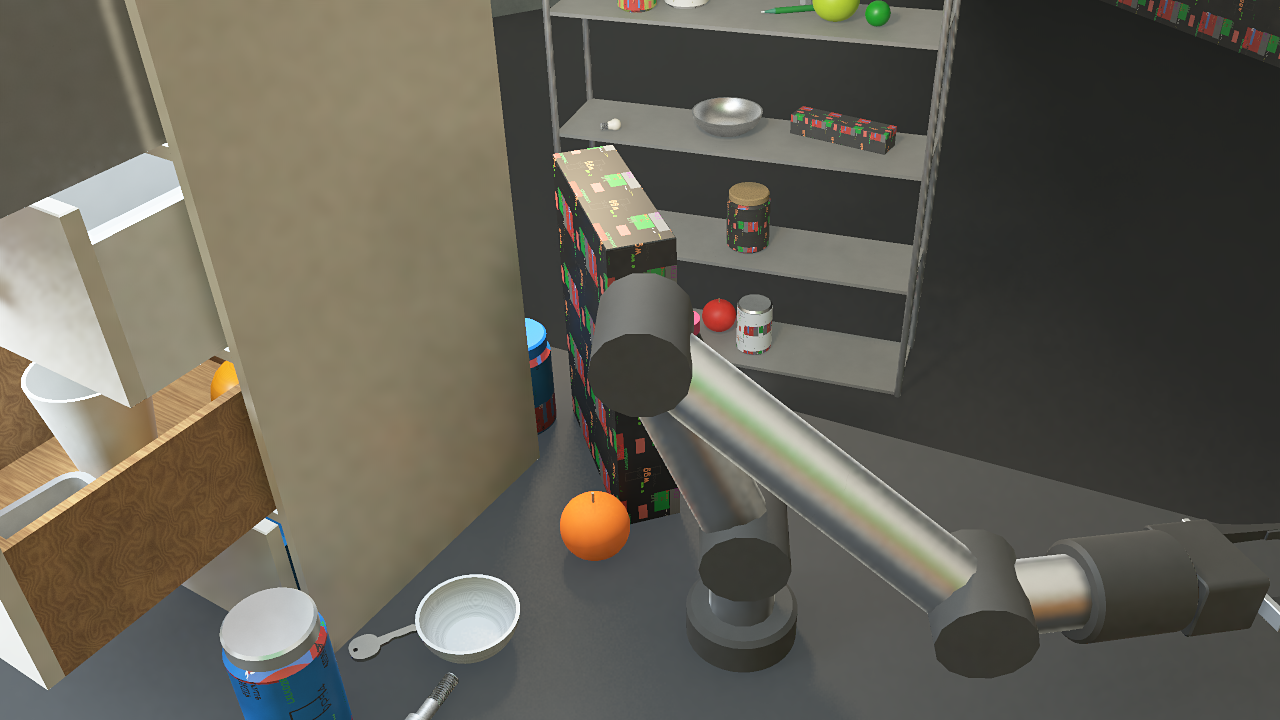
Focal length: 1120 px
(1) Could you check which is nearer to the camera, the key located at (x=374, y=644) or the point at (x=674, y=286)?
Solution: The point at (x=674, y=286).
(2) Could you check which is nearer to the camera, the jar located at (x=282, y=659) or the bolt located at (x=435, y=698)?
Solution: The jar.
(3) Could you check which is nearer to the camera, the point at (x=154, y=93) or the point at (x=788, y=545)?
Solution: The point at (x=154, y=93).
